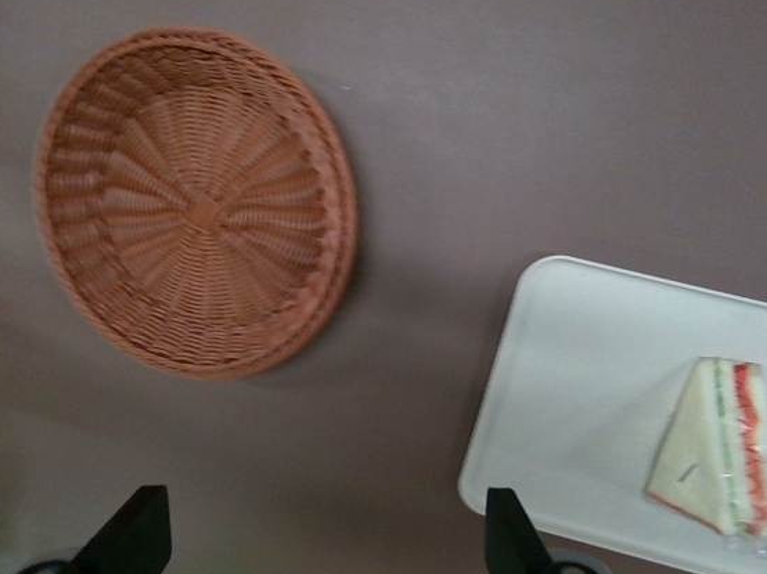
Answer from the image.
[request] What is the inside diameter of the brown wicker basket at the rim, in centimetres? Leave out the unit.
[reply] 27
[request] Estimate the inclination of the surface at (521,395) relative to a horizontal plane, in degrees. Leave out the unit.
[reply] 0
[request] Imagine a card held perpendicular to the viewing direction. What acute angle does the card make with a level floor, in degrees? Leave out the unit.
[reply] 14
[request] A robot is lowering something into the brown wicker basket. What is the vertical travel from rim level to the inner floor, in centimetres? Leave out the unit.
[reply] 5
